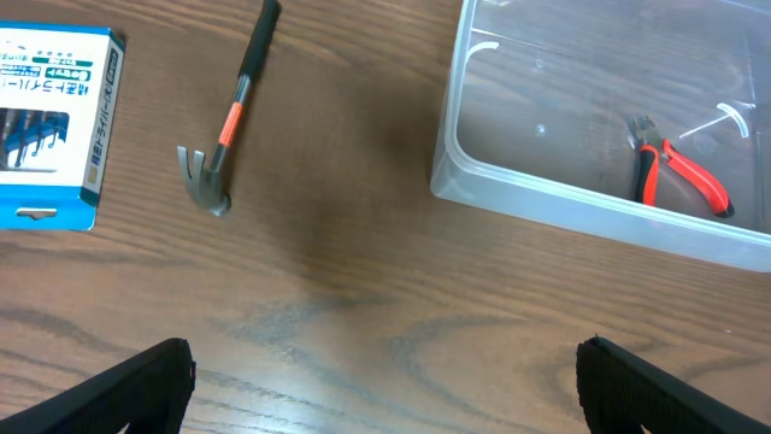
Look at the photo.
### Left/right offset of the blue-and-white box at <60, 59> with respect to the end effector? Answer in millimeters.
234 millimeters left

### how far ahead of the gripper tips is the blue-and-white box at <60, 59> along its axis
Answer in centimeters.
~22.7 centimeters

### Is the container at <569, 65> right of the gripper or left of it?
right

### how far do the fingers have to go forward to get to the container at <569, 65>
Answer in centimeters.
~30.7 centimeters

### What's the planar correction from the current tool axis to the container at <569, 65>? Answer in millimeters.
165 millimeters right and 40 millimeters up

